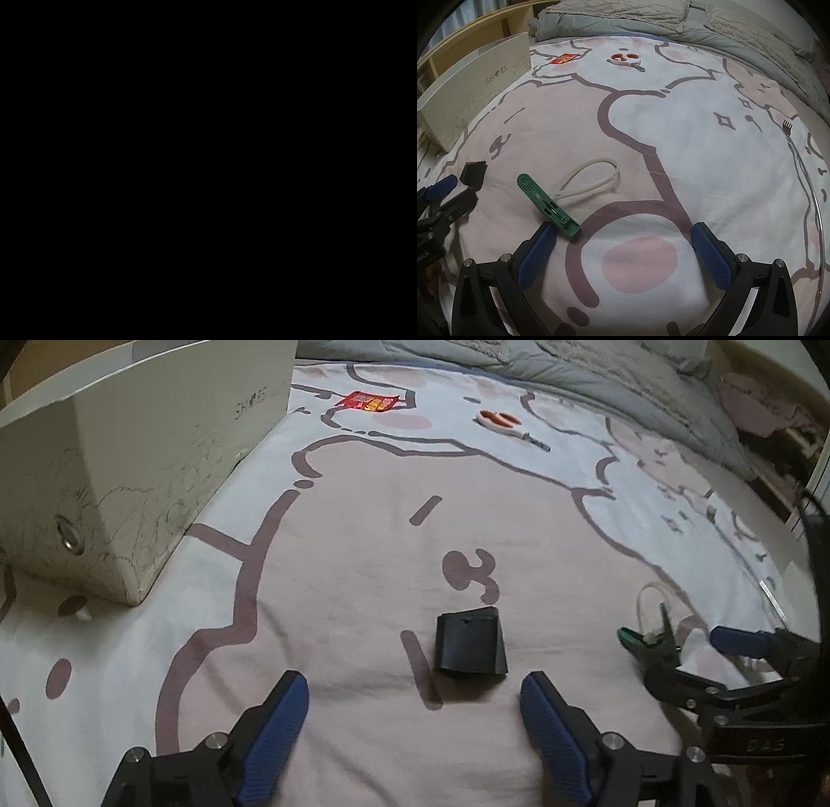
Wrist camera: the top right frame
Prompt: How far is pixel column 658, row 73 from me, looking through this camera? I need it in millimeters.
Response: 212 mm

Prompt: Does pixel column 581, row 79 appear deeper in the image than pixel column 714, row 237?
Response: yes

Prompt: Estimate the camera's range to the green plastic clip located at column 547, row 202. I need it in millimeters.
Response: 91 mm

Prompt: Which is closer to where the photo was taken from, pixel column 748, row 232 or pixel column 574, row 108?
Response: pixel column 748, row 232

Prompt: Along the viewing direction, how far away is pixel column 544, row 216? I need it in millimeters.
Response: 99 mm

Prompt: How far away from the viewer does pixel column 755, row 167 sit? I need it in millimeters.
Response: 120 mm

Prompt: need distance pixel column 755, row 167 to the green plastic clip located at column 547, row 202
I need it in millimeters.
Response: 183 mm

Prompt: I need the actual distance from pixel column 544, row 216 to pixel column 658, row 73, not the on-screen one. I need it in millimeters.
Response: 248 mm

